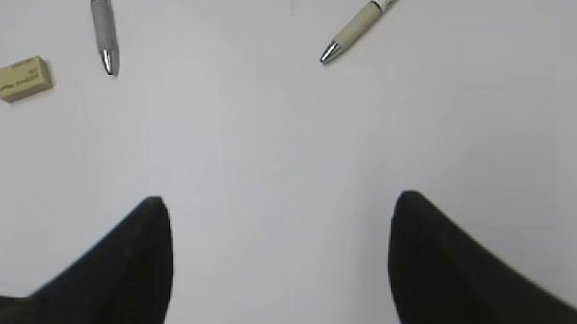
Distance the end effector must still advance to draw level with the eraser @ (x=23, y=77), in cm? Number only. 23.6
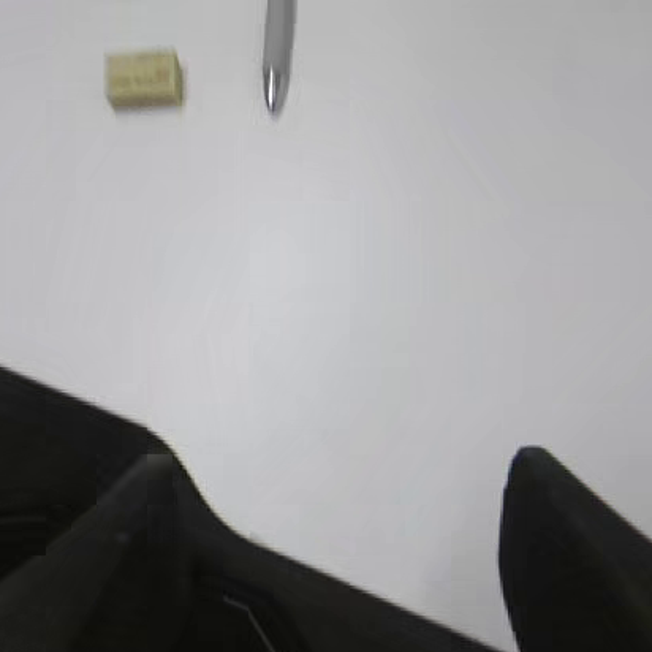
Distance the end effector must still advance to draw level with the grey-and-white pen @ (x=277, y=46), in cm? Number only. 28.0
